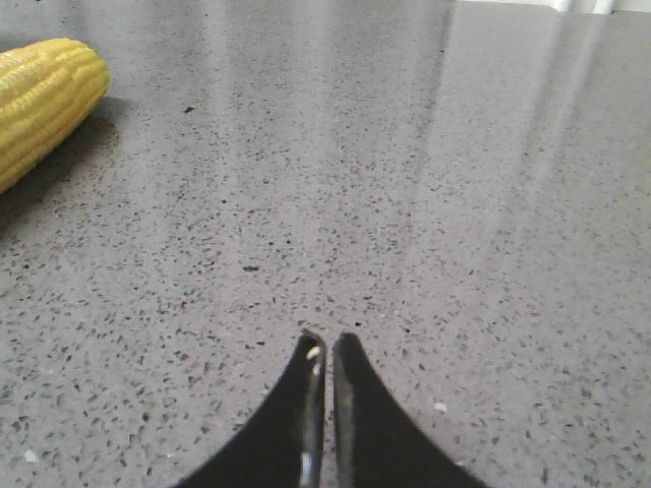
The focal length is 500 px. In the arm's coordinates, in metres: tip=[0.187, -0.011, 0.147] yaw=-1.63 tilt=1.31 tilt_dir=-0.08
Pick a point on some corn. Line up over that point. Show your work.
Corn: pixel (55, 78)
Going straight down, the gripper lands at: (325, 460)
Error right in the picture: about -0.131 m
Error up in the picture: about 0.170 m
Picture right, in the arm's axes = (cos(yaw), sin(yaw)) = (cos(-1.63), sin(-1.63)) = (-0.059, -0.998)
Picture up, in the arm's axes = (-sin(yaw), cos(yaw)) = (0.998, -0.059)
Move = error right * picture right + error up * picture up = -0.131 * (-0.059, -0.998) + 0.170 * (0.998, -0.059) = (0.177, 0.121) m
Goal = tip + move = (0.187, -0.011) + (0.177, 0.121) = (0.364, 0.110) m
Length of the move = sqrt(0.177^2 + 0.121^2) = 0.214 m
Lined up to begin with (within 0.02 m)? 0.214 >= 0.02, so no
